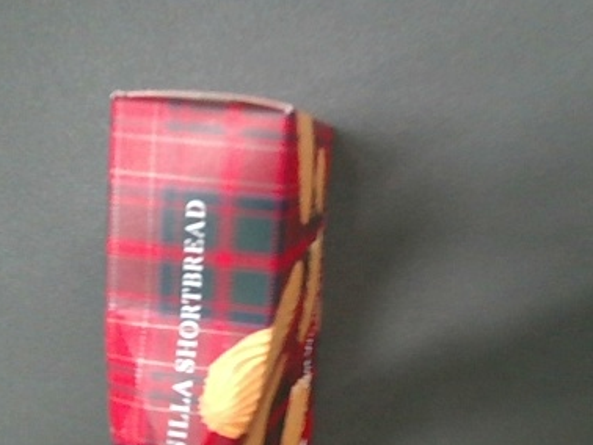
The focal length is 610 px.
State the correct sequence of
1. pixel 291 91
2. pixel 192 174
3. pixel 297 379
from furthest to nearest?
1. pixel 291 91
2. pixel 297 379
3. pixel 192 174

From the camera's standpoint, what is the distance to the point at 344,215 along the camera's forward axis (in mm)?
233

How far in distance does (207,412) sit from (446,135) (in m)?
0.14

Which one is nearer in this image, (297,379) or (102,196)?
(297,379)

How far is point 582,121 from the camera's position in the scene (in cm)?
21.9

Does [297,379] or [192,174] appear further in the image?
[297,379]

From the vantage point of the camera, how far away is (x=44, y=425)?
0.26 m

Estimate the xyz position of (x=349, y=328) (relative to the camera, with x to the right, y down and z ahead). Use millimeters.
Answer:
(21, 42, 237)

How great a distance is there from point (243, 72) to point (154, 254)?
11.7 cm

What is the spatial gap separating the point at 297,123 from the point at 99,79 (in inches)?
5.15

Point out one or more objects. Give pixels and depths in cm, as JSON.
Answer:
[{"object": "red cookie box", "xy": [211, 340], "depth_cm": 13.4}]

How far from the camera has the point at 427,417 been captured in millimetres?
236

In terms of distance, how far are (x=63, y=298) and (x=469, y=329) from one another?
0.16m

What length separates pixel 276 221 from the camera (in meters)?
0.13

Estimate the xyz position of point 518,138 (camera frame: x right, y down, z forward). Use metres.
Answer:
(0.081, -0.031, 0.222)

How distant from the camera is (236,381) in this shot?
5.28 inches

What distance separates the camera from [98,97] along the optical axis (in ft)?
0.79

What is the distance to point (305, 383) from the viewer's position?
0.22 meters
